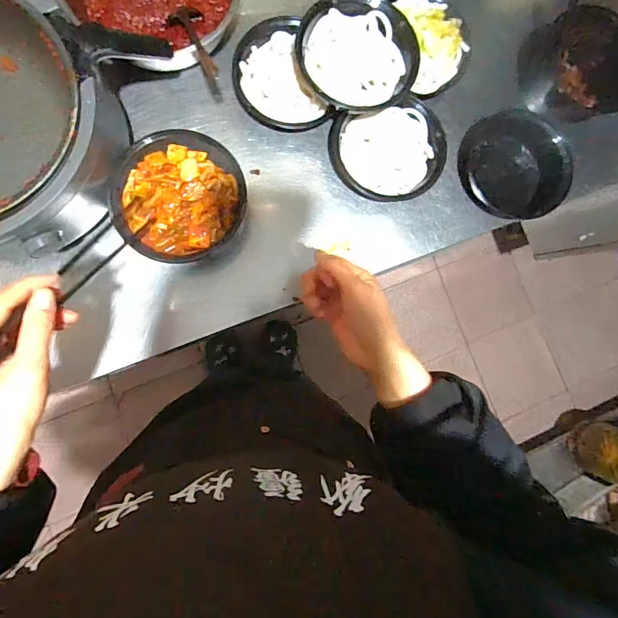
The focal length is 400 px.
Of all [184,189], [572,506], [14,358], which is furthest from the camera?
[572,506]

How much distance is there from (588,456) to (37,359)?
1.665 meters

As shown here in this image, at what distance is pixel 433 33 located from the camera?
56.8 centimetres

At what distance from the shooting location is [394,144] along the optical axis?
1.935 feet

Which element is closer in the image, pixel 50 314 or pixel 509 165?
pixel 50 314

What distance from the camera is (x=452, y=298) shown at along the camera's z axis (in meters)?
1.561

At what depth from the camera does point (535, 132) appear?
62.1cm

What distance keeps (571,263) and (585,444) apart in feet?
2.500

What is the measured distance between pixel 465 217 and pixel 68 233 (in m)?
0.578

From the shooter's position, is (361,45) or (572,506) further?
(572,506)

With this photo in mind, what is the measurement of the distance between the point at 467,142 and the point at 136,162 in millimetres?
532

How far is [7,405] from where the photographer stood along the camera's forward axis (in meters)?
0.301

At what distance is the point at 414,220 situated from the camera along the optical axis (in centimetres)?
64.2

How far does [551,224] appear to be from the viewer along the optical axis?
3.529 ft

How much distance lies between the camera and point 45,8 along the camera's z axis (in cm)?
39.1

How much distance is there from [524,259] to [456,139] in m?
1.302

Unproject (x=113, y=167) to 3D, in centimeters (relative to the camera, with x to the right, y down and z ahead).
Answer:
(-24.4, -18.1, 47.2)

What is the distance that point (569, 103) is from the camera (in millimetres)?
640

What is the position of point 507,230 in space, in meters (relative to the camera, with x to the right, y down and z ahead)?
(0.814, -0.340, 1.617)

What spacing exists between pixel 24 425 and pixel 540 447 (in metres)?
1.690

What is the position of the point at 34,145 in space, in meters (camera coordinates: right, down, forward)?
(-0.385, -0.232, 0.523)

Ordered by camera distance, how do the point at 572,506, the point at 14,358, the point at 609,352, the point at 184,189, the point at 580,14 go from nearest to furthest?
1. the point at 14,358
2. the point at 184,189
3. the point at 580,14
4. the point at 572,506
5. the point at 609,352
